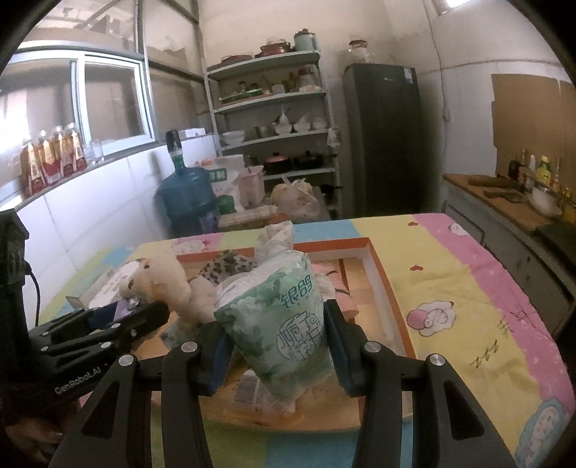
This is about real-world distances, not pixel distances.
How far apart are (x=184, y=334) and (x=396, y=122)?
6.073ft

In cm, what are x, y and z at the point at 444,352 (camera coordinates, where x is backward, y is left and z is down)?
(-14.8, -14.9, 9.8)

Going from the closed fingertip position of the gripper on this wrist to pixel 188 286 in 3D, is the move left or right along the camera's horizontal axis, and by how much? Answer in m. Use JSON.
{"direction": "left", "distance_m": 0.076}

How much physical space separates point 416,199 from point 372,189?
0.455m

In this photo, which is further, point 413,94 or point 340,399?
point 413,94

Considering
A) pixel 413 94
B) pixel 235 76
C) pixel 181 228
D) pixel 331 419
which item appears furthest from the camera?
pixel 235 76

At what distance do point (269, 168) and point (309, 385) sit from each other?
193.4 centimetres

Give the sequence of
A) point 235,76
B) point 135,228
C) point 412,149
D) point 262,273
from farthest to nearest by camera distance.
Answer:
point 235,76 > point 412,149 > point 135,228 > point 262,273

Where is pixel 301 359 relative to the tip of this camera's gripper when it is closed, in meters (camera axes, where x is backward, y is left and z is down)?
(0.032, -0.007, 0.018)

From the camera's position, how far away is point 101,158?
1.878 feet

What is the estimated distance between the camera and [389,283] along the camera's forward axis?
20.1cm

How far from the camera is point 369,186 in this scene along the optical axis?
1.670 meters

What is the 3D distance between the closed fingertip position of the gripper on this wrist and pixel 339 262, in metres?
0.183

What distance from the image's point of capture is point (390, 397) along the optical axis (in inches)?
1.95

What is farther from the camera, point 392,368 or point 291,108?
point 291,108

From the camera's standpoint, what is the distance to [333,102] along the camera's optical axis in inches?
68.49

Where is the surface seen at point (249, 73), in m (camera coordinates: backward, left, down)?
(-1.629, 0.325, -1.649)

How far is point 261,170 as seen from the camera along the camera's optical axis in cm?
140.6

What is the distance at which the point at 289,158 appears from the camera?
1931 millimetres

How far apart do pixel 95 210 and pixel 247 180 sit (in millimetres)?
939

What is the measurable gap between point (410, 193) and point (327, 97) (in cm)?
106.7

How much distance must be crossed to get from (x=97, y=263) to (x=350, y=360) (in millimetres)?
662

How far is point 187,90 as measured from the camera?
148.9 centimetres

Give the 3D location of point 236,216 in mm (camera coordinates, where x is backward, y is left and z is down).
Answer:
(-1006, 217, -139)

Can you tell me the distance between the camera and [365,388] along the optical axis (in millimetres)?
62

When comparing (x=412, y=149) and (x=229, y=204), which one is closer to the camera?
(x=229, y=204)

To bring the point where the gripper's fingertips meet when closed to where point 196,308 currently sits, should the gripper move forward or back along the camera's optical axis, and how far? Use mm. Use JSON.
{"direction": "forward", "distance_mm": 21}
